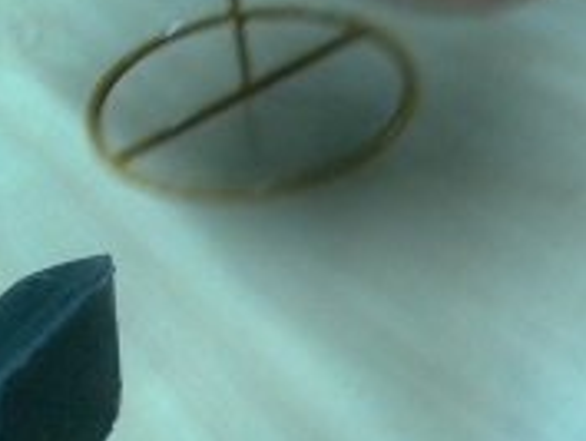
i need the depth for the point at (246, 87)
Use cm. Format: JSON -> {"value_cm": 35.6}
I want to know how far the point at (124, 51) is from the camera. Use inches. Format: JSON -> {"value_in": 15.6}
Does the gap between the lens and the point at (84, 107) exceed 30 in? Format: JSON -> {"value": false}
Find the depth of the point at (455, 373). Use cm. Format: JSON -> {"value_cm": 22.1}
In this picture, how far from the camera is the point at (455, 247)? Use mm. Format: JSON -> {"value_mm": 261}
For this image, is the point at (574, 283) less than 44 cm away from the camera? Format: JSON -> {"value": true}
